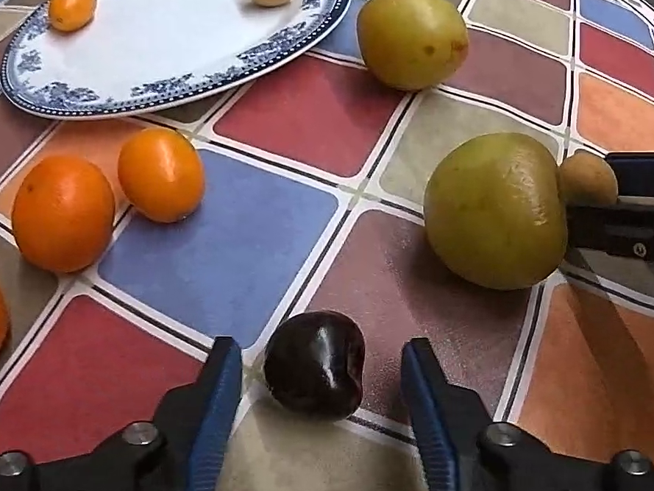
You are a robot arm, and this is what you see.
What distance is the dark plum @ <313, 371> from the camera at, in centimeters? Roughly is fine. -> 11 centimeters.
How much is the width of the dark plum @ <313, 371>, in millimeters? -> 26 millimeters.
